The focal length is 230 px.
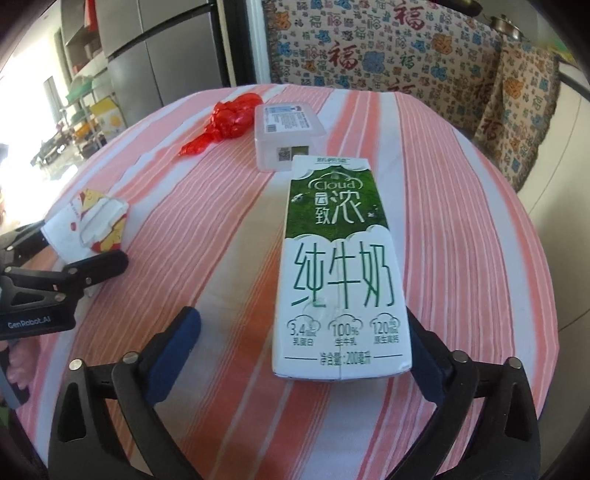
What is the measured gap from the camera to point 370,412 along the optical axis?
0.254ft

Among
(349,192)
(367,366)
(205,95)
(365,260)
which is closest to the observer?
(367,366)

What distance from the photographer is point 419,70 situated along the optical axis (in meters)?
0.556

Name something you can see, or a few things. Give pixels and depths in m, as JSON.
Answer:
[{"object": "milk carton", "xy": [340, 273], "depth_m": 0.091}]

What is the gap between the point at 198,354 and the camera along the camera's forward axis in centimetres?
9.8

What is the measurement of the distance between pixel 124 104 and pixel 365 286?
5.450 feet

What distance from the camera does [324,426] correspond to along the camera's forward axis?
0.076m

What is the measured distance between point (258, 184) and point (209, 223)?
1.97 inches

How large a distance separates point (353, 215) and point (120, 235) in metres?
0.179

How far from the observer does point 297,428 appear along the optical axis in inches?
2.99

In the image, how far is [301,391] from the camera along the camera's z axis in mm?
87

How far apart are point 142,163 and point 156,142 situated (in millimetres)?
54

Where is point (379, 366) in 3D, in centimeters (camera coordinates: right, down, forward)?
(3.1, 4.3, 6.8)

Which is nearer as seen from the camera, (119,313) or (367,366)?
(367,366)

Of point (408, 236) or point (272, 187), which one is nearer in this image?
point (408, 236)

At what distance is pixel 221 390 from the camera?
8.8cm

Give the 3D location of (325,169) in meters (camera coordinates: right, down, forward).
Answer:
(0.020, -0.045, 0.133)

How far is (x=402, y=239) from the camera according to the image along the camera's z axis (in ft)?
0.433
